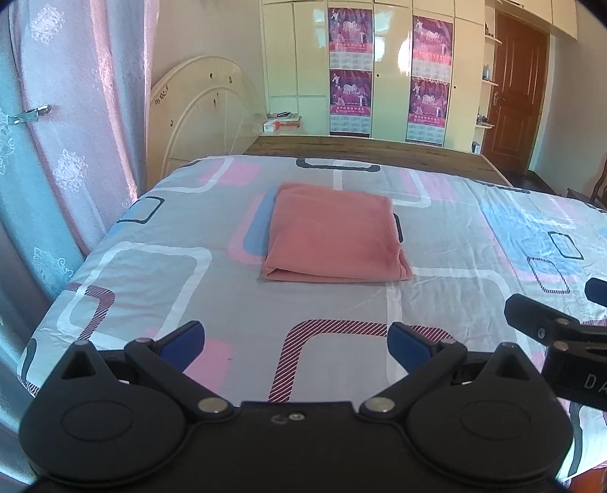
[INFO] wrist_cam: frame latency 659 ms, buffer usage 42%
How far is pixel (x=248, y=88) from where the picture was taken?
1.87 m.
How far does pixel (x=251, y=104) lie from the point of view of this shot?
2.00 m.
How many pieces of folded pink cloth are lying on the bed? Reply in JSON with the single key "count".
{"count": 1}
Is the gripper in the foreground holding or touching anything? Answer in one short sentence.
No, its jaws are open and empty.
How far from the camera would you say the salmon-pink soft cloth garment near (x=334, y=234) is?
0.53 m.
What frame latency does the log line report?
659 ms
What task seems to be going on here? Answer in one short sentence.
The robot seems to be folding a piece of cloth on a bed.
